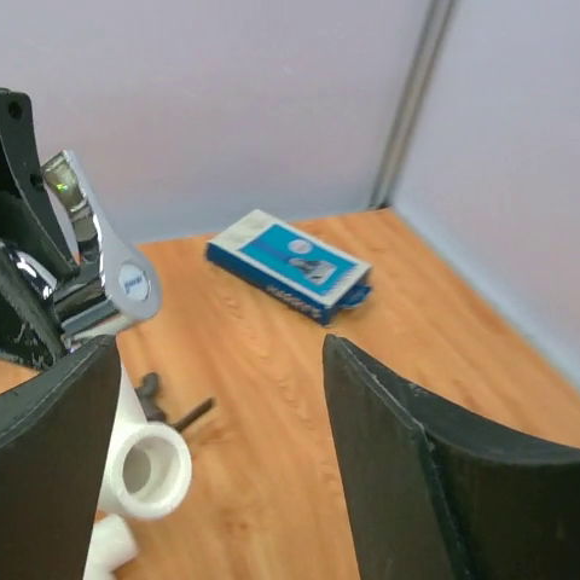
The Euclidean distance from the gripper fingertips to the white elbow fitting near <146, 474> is 74 mm.
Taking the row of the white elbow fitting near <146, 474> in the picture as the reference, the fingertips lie above it.
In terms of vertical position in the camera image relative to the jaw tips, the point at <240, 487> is further down.
